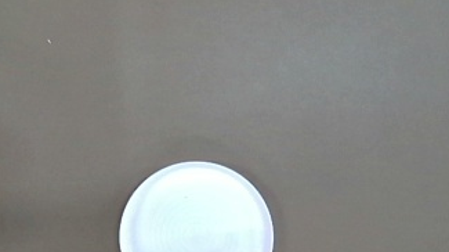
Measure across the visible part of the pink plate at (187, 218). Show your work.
Physical size ~ 18.6 cm
Opposite edges: (119, 238), (274, 238)
Size in the image = 274 - 119 = 155 px
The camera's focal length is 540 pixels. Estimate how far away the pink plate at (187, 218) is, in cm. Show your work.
Distance = focal length * physical size / size in the image = 540 * 18.6 / 155 = 64.8 cm
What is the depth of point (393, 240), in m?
0.65
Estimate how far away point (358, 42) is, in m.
0.62
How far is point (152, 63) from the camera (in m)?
0.63
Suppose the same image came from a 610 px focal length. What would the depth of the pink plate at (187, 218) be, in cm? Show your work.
Distance = focal length * physical size / size in the image = 610 * 18.6 / 155 = 73.2 cm
